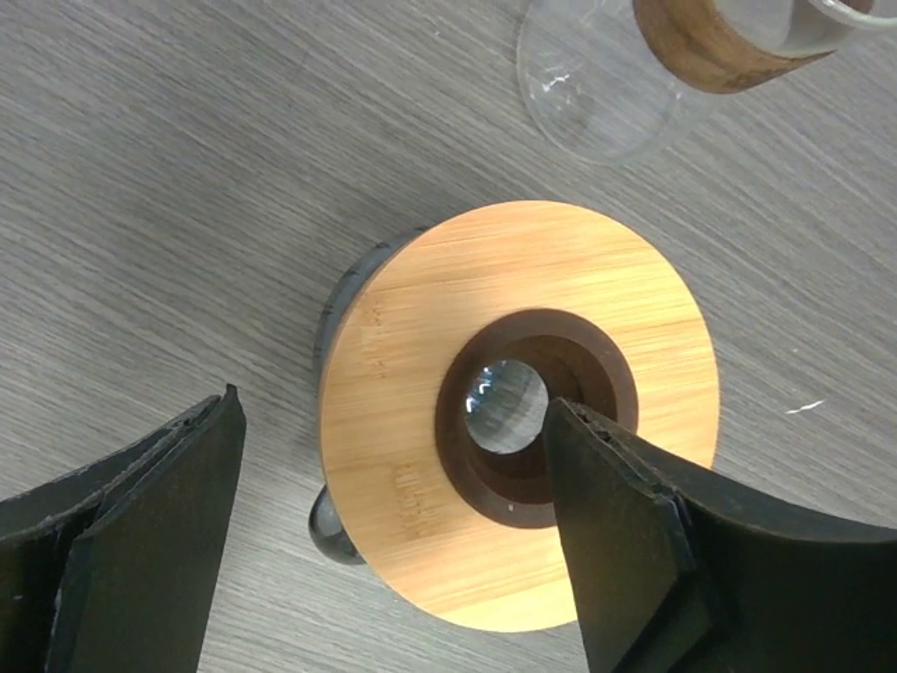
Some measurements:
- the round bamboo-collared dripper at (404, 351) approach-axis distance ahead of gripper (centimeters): 1.6
